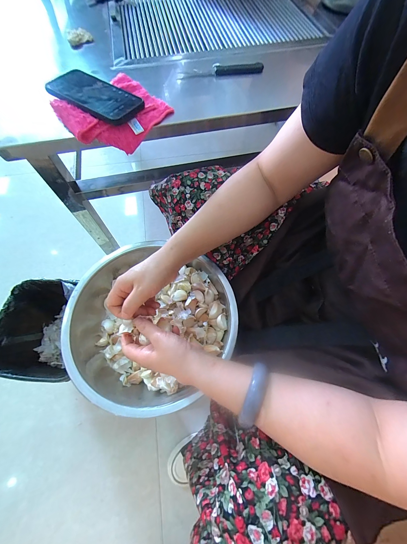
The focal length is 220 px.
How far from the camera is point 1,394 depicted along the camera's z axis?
0.66 metres

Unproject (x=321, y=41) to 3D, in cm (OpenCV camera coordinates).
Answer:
(26.6, -51.6, 48.4)

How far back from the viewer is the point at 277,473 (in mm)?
225

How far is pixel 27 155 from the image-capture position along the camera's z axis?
1.184 feet

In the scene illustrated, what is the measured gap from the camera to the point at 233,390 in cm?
25.2

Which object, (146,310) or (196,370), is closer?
(196,370)

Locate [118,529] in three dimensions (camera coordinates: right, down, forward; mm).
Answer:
(-222, 671, 562)

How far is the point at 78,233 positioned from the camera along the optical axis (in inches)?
36.06

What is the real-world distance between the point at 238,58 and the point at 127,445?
100.9 centimetres

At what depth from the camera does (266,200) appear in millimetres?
335

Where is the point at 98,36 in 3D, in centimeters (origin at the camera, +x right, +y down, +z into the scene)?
(-23.2, -52.0, 47.7)

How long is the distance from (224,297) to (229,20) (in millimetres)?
890

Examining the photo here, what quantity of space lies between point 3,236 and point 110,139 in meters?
0.94

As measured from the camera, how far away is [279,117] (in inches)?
15.75

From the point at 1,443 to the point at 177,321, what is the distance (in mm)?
754

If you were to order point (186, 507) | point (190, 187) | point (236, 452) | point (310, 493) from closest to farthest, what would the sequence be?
point (310, 493)
point (236, 452)
point (190, 187)
point (186, 507)

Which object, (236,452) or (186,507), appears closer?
(236,452)

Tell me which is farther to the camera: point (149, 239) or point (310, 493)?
point (149, 239)

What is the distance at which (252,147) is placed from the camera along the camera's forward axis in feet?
1.58

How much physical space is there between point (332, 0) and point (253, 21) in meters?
0.24

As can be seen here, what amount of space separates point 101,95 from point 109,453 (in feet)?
2.87

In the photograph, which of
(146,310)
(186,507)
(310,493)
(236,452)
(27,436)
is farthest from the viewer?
(27,436)

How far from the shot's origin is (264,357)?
34.6cm
